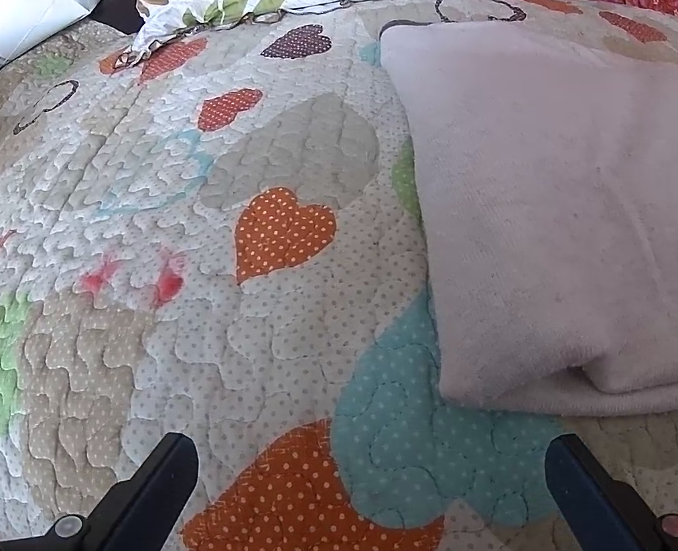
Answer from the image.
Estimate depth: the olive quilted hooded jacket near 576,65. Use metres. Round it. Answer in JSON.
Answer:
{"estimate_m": null}
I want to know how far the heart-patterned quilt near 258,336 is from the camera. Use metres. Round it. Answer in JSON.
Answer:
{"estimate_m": 0.17}
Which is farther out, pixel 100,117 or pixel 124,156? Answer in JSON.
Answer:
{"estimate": "pixel 100,117"}
